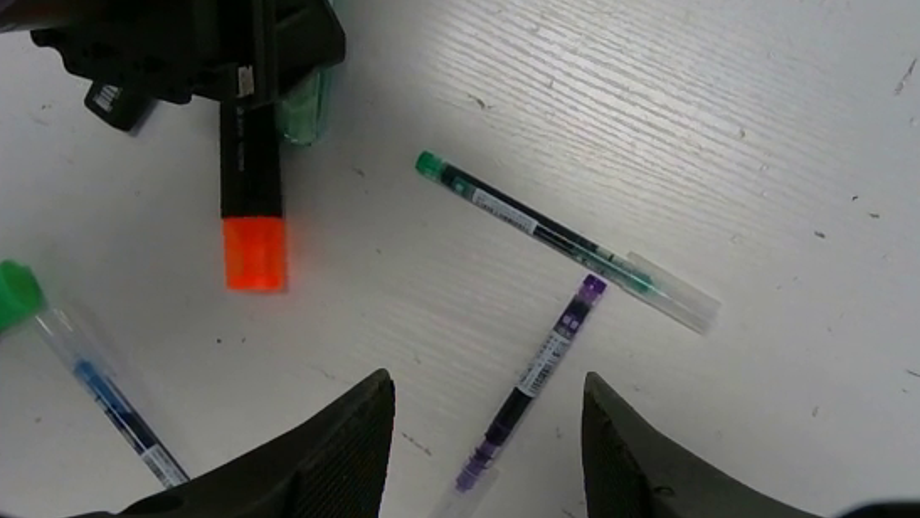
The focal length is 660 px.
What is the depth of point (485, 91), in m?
0.281
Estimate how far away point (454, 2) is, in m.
0.279
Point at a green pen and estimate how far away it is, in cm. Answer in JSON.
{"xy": [634, 273], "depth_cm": 27.7}
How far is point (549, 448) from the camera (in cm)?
29.5
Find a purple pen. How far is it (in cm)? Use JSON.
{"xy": [454, 508], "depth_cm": 30.5}
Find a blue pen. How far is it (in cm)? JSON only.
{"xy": [59, 328], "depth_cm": 32.2}
